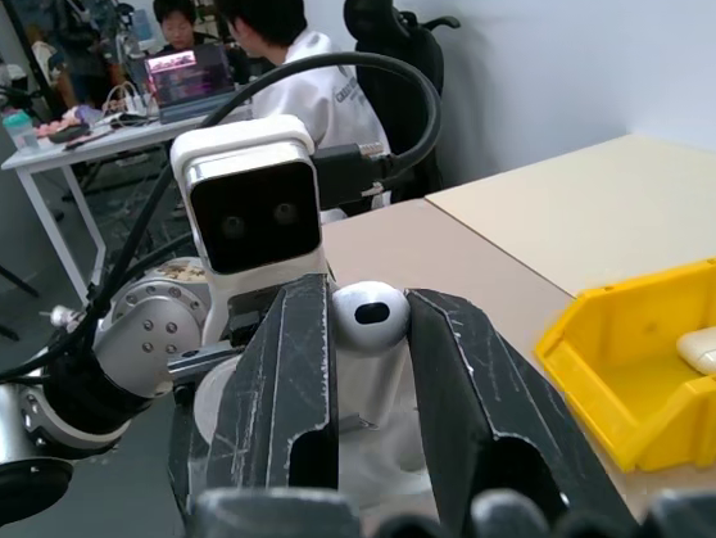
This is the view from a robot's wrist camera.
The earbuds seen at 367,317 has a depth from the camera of 4 in.
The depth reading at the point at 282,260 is 7 in.
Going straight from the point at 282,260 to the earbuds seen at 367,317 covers 3 in.
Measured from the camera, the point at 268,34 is 44 in away.
